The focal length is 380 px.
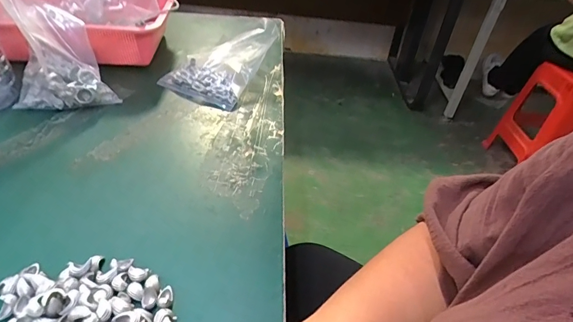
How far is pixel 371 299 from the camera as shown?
0.894 feet

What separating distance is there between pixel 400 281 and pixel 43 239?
337 mm

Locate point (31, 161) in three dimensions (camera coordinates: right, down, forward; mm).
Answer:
(-306, 1, 451)

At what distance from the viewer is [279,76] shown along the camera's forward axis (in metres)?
0.651

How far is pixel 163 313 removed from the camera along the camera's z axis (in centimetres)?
31.0

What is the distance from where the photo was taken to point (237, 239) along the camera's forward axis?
1.274 feet

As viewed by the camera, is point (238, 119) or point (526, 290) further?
point (238, 119)

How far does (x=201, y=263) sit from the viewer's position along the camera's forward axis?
1.192ft

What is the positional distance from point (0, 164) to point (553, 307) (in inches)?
21.27

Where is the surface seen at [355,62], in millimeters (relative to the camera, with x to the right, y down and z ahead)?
(434, -620, 2363)

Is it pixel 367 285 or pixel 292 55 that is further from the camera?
pixel 292 55

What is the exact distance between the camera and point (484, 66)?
8.147 ft

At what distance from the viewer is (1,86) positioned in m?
0.532

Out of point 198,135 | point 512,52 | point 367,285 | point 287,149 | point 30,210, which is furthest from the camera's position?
point 512,52

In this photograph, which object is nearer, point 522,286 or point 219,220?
point 522,286

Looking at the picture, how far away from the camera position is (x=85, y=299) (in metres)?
0.300

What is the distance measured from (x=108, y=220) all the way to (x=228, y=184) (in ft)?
0.441

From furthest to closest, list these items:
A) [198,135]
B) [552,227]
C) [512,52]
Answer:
[512,52], [198,135], [552,227]

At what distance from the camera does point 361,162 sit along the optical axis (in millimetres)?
1671

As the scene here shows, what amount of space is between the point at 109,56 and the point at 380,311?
0.570 metres

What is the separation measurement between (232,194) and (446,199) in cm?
23.0

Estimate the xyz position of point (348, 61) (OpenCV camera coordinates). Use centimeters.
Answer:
(38.4, -61.2, 231.9)

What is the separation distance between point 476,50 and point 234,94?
234.8cm
